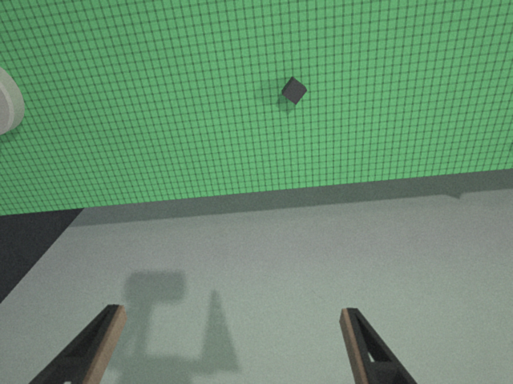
**Side offset from my fingertips to the block at x=293, y=90, in centimeters? Round it.**
Right by 5cm.

**Tell me the sideways offset of the spot at pixel x=230, y=292 relative to the end effector. (Unit: centimeters) Round it.**
Left by 3cm.

**For alignment with the spot at pixel x=51, y=147, is a rightward move of the end effector required?**
No.

**Which way is the spot at pixel x=464, y=104 from the gripper, left or right?**
Right.

